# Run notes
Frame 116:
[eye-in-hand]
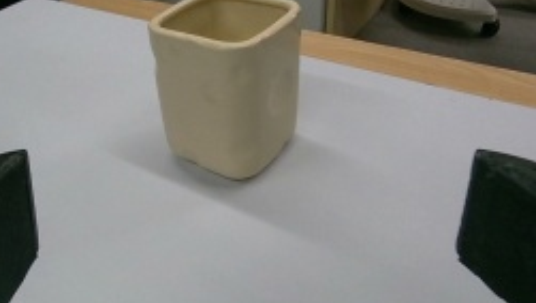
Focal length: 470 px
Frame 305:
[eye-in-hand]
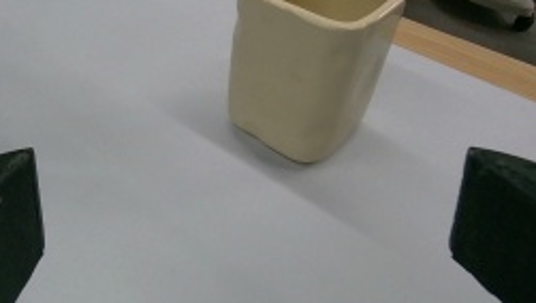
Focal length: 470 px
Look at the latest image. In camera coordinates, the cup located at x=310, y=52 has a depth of 252 millimeters.
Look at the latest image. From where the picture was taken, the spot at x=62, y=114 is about 322 millimeters away.
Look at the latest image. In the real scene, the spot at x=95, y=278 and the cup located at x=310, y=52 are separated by 166 millimeters, point to point.
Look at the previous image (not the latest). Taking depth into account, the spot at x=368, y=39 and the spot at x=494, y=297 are 1697 millimeters apart.
